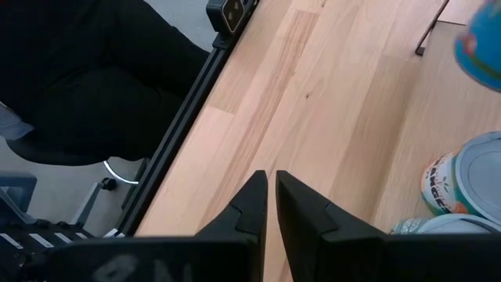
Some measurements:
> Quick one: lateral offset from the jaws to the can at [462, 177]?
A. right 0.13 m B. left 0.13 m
A. right 0.13 m
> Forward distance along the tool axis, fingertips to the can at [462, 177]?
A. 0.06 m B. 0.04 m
A. 0.06 m
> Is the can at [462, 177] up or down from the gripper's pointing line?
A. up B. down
B. down
